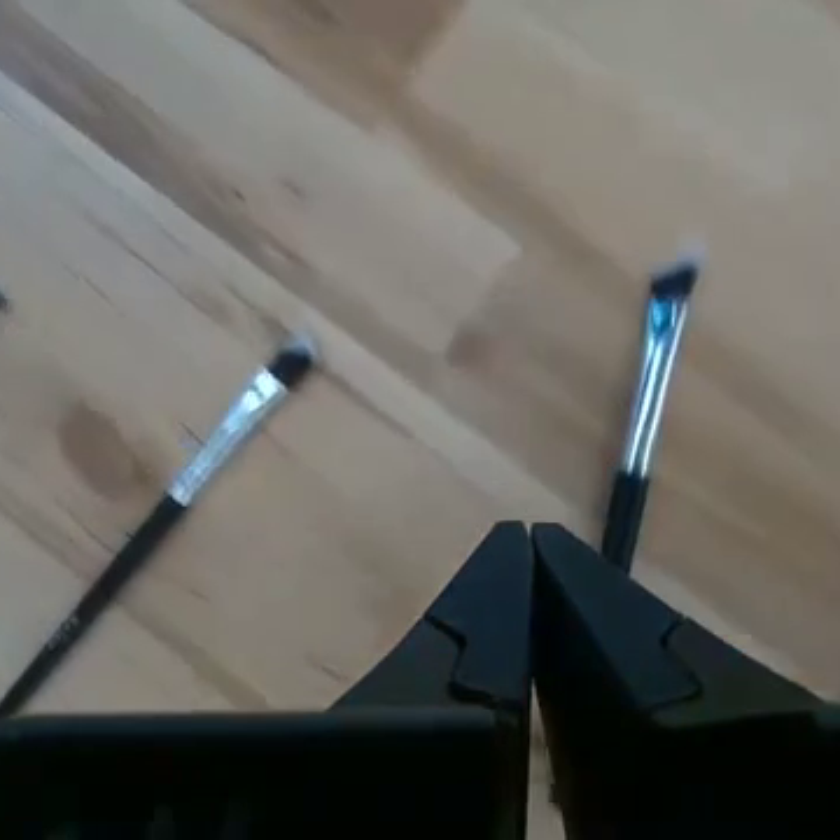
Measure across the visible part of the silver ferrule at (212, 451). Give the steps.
True span ≈ 4.1 cm
Opposite edges: (173, 498), (275, 379)
Span in pixels = √((275 − 173)² + (498 − 379)²) = 157 px
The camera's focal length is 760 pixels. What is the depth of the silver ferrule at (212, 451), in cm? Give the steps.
Distance = focal length × true span ÷ span in pixels = 760 × 4.1 ÷ 157 = 19.8 cm
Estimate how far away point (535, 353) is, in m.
0.189
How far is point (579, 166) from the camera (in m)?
0.188
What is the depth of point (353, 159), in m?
0.195
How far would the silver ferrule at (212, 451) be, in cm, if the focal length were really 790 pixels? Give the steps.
Distance = focal length × true span ÷ span in pixels = 790 × 4.1 ÷ 157 = 20.6 cm
